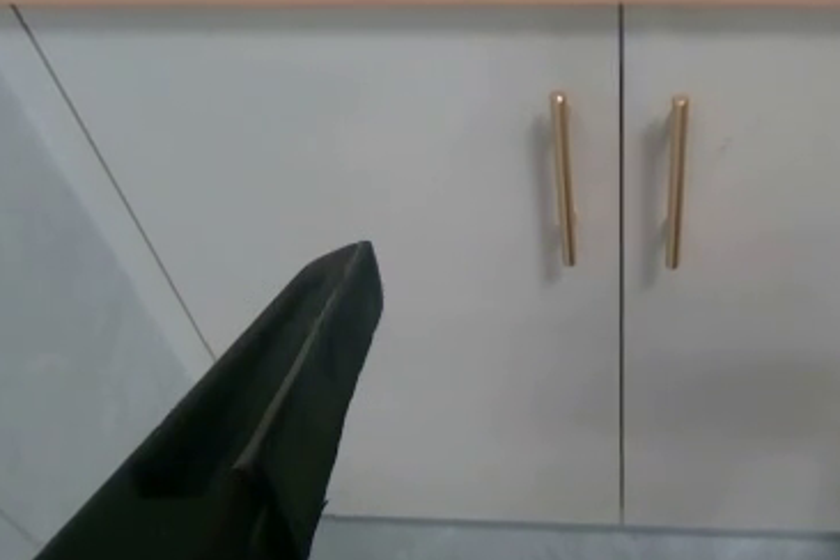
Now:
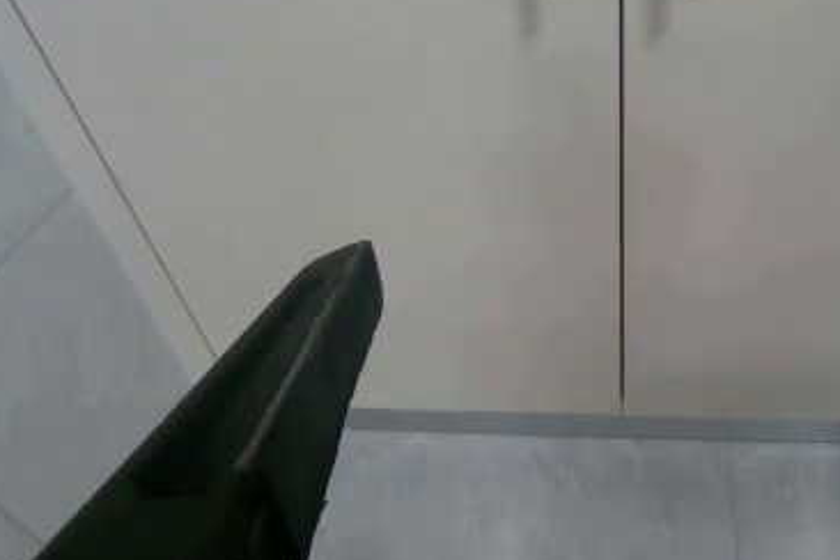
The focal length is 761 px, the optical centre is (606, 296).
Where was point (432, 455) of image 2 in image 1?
[458, 547]
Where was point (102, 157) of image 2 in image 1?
[207, 351]
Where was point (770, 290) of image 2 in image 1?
[742, 442]
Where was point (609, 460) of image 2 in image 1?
[610, 551]
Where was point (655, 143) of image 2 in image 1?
[647, 349]
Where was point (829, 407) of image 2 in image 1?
[795, 521]
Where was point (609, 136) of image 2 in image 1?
[611, 344]
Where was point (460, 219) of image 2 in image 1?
[491, 393]
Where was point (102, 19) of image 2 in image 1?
[220, 268]
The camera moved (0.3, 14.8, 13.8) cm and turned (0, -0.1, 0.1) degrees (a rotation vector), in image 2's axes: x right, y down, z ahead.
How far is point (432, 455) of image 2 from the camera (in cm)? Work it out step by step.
In image 1: (458, 547)
Lens distortion: small
With the camera's turn undone = (458, 547) rotated by (0, 0.1, -0.1) degrees = (460, 547)
Disparity in y = 547 - 455 = 92 px
Pixels from centre = 547 - 296 = 251 px
Depth = (focal length × move down - pixels from centre × move ahead) / disparity = (761 × 14.8 - 251 × 13.8) / 92 = (11262.8 - 3463.8) / 92 = 7799 / 92 = 84.8 cm
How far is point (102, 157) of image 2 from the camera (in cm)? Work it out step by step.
In image 1: (207, 351)
Lens distortion: small
With the camera's turn undone = (207, 351) rotated by (0, 0.1, -0.1) degrees = (209, 352)
Disparity in y = 352 - 157 = 195 px
Pixels from centre = 352 - 296 = 56 px
Depth = (focal length × move down - pixels from centre × move ahead) / disparity = (761 × 14.8 - 56 × 13.8) / 195 = (11262.8 - 772.8) / 195 = 10490 / 195 = 53.8 cm
